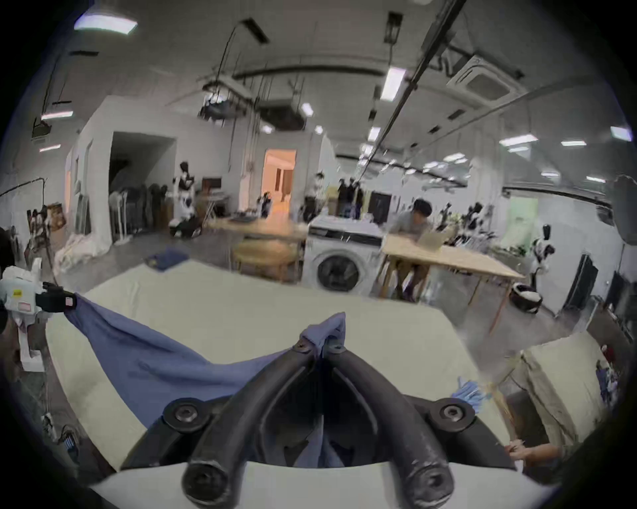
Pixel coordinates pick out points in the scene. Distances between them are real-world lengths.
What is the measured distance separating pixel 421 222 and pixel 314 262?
1.351m

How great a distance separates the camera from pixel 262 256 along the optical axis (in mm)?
1803

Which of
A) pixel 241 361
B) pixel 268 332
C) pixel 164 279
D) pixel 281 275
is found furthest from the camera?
pixel 281 275

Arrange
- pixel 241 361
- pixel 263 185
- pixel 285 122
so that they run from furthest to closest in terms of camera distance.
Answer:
pixel 263 185 > pixel 285 122 > pixel 241 361

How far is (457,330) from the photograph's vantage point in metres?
1.592

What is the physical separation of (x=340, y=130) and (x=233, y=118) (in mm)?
4501

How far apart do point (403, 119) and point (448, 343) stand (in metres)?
8.857

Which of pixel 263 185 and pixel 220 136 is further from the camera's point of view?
pixel 263 185

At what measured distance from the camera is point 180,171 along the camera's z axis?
3803mm

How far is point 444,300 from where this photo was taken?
219.2 cm

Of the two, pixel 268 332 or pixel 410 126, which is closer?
pixel 268 332

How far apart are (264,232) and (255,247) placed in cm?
56.4

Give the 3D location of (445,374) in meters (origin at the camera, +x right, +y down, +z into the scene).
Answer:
(0.482, 0.457, 0.513)

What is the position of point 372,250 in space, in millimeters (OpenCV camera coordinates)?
(408, -32, 1390)

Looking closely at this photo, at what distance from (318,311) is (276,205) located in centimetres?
608.8

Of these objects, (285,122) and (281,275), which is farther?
(285,122)

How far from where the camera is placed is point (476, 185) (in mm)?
4458

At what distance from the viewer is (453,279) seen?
9.825 feet

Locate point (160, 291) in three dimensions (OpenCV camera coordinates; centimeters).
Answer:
(-81.8, 19.3, 74.1)

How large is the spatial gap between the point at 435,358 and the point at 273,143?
6.898 metres

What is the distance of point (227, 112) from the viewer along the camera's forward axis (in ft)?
13.606

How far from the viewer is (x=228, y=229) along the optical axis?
1.545m

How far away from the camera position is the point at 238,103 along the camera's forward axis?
429.7 cm
